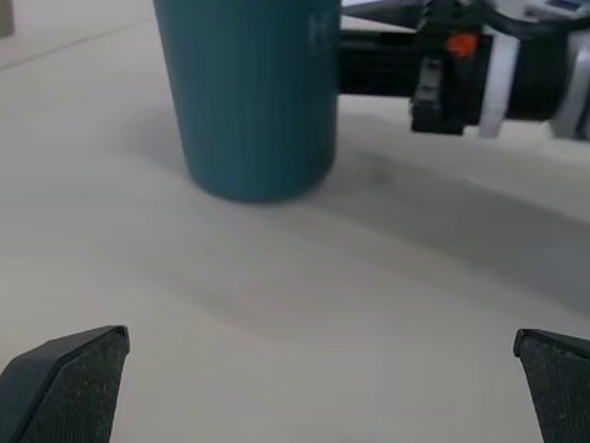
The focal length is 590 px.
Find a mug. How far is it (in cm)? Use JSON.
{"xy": [249, 76], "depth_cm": 24.0}
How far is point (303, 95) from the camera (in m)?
0.253
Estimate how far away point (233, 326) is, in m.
0.214
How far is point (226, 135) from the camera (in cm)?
25.9
